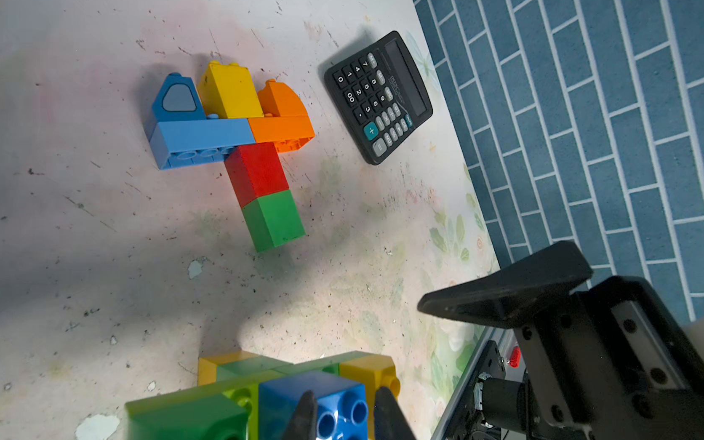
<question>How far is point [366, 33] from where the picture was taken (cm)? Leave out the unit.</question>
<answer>41.9</answer>
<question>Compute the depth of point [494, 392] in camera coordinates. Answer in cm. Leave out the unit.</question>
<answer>40.4</answer>
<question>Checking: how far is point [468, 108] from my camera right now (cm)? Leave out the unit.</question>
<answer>60.5</answer>
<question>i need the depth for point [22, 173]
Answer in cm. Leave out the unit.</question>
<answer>15.4</answer>
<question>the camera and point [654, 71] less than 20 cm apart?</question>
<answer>no</answer>
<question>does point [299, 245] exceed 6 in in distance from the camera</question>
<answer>yes</answer>
